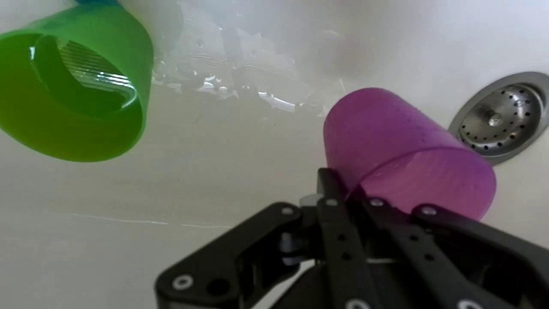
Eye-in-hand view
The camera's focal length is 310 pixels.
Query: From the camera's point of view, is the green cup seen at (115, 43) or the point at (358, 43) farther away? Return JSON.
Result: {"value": "point at (358, 43)"}
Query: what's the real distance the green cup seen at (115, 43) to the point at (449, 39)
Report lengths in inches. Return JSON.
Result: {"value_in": 9.6}
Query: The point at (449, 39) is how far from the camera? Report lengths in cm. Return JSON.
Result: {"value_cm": 25.5}
